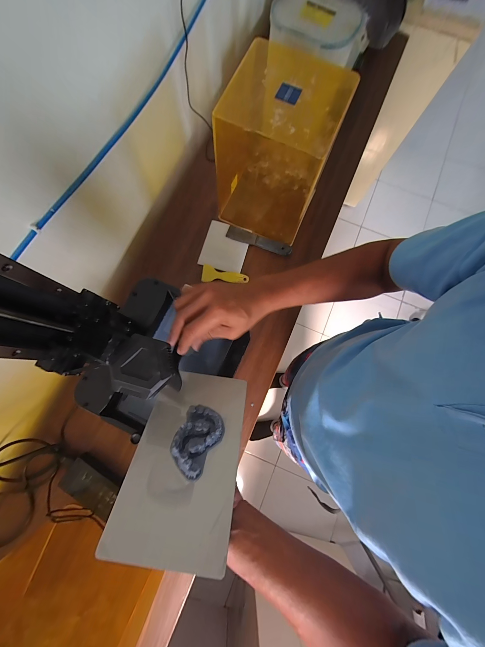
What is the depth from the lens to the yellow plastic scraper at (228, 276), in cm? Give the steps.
Edges: (201, 273), (249, 280)
True span across the line of sight ~ 13.3 cm
Span in the image = sqrt((249 - 201)**2 + (280 - 273)**2) = 49 px
Focal length ~ 240 px
Distance from the camera = focal length * true span / span in the image = 240 * 13.3 / 49 = 65.1 cm
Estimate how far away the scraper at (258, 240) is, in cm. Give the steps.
Edges: (227, 230), (291, 252)
True span across the line of sight ~ 19.4 cm
Span in the image = sqrt((291 - 227)**2 + (252 - 230)**2) = 68 px
Distance from the camera = focal length * true span / span in the image = 240 * 19.4 / 68 = 68.5 cm
